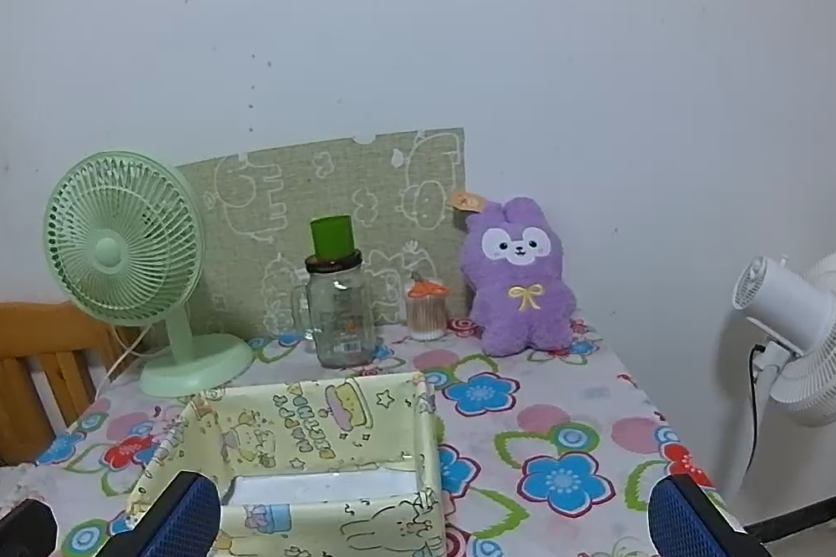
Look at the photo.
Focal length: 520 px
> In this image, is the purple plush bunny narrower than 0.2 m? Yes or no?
yes
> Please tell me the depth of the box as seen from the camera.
about 0.418 m
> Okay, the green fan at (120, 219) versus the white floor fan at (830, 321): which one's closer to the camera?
the green fan
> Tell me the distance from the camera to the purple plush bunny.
about 0.625 m
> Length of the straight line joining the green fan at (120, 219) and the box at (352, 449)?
about 0.360 m
